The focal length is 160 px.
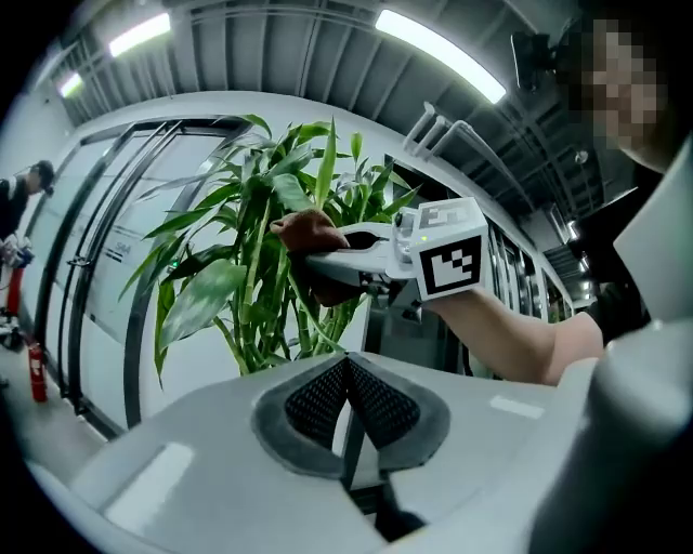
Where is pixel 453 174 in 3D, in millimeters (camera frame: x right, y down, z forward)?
(1283, -1179, 1584)

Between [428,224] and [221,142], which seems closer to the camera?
[428,224]

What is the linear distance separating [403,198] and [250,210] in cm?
40.1

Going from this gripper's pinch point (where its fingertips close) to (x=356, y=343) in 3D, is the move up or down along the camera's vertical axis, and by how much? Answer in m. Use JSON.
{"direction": "down", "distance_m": 0.292}

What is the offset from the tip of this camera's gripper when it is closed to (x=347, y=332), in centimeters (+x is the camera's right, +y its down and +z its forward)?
(-0.5, 23.5, 64.3)

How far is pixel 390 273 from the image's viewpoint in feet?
0.482

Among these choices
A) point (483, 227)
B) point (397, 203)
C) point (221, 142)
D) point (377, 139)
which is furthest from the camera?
point (377, 139)

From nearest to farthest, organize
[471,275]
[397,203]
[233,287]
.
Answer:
[471,275] → [233,287] → [397,203]

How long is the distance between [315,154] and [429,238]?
0.429m

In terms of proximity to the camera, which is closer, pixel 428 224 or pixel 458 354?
pixel 428 224

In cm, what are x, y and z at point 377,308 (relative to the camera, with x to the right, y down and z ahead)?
(16.0, 18.9, 82.4)

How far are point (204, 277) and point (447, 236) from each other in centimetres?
23.7

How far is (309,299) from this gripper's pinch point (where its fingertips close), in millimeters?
118

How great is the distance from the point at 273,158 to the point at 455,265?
13.99 inches

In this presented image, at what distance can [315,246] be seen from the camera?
185mm

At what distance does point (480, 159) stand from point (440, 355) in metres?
2.335

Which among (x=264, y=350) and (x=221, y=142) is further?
(x=221, y=142)

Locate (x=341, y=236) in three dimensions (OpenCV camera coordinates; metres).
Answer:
(-0.006, -0.044, 0.194)

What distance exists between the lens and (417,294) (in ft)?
0.496

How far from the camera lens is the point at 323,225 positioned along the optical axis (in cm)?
18.0

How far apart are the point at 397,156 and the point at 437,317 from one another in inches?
56.52

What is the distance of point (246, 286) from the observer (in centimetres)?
24.5

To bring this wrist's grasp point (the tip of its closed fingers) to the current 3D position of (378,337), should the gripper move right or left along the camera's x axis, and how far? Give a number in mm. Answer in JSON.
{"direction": "right", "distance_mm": 155}

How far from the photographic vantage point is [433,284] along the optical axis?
136mm

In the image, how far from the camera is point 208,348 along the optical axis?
567 mm

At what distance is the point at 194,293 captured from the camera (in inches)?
4.96

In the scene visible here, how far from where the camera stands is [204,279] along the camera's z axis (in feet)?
0.472
